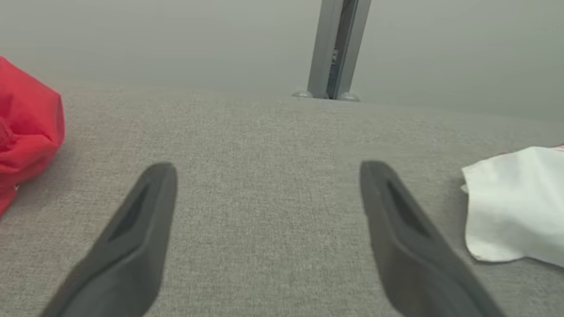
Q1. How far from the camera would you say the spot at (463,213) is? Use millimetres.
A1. Estimated at 289mm.

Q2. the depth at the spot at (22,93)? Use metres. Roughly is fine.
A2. It's 0.25m away.

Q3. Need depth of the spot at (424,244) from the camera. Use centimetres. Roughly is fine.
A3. Looks like 8cm.

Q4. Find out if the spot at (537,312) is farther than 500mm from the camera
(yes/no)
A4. No

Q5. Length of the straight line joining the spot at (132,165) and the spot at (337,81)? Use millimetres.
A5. The distance is about 481mm.

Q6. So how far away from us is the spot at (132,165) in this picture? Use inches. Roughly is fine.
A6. 12in.

